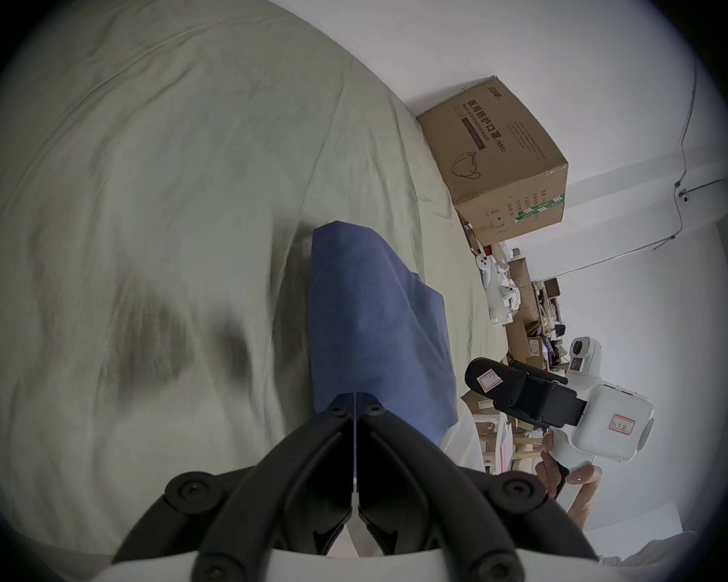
**Question:** Distance of point <446, 306> relative to point <398, 182> (millimetres)? Write numbers in words.
**Answer:** Two hundred forty-nine millimetres

**Question:** For this image, is point <446, 306> less than 300 millimetres away from the camera? Yes or no?
**Answer:** No

**Question:** Seen from the camera, which is farther off, point <501, 341> or point <217, 147>?
**Answer:** Point <501, 341>

**Question:** What's the distance to point <155, 352> from the camera position (millimetres)? Write numbers in words.
**Answer:** Ninety millimetres

